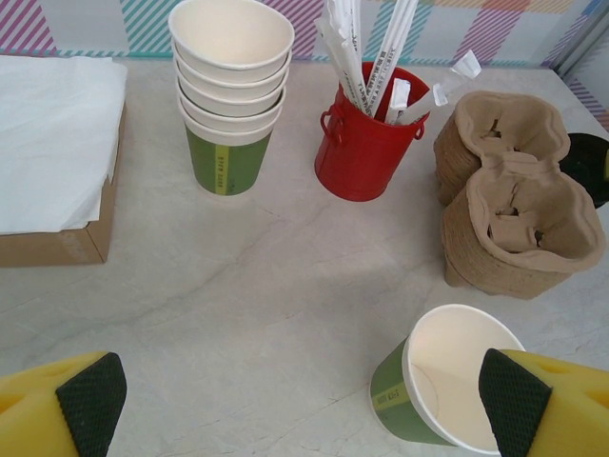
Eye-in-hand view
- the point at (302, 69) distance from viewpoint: 54.0 centimeters
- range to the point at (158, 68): 48.3 centimeters
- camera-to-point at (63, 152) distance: 31.3 centimeters
